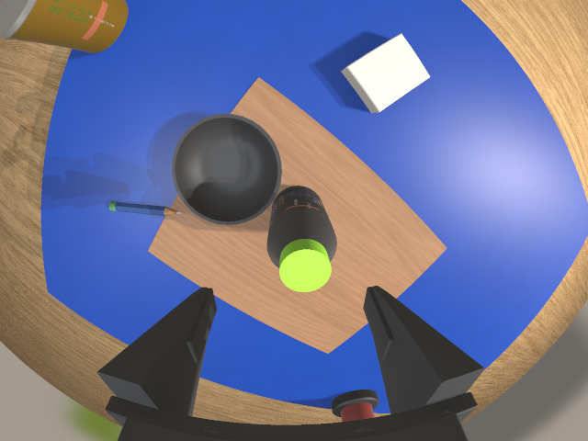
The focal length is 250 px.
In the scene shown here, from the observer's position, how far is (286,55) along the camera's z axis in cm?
18.2

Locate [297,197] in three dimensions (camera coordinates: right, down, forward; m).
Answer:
(0.002, -0.017, 0.192)

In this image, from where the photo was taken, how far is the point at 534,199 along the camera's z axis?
240 millimetres

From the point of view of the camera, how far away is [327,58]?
184 mm

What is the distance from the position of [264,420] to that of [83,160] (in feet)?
8.185

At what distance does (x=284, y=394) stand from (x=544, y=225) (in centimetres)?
51.8

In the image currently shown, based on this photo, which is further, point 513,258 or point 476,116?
point 513,258

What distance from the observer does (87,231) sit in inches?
9.33

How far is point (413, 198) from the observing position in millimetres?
236

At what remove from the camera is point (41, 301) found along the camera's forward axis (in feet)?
4.111

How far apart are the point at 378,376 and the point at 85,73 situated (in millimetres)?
585

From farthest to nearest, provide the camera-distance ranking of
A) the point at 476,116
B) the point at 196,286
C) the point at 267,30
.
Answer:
the point at 196,286
the point at 476,116
the point at 267,30

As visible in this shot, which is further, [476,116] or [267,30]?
[476,116]

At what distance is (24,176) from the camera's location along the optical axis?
87.8 centimetres

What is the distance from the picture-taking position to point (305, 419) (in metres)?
1.813

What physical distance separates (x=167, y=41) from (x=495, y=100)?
1.116ft

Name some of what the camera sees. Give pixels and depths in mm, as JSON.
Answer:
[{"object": "bowl", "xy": [226, 169], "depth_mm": 214}, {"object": "bottle", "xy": [300, 239], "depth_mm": 149}, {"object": "pencil", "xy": [142, 209], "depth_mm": 219}, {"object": "box", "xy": [386, 73], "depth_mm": 170}]

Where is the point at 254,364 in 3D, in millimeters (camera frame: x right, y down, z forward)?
(-59, 212, 327)
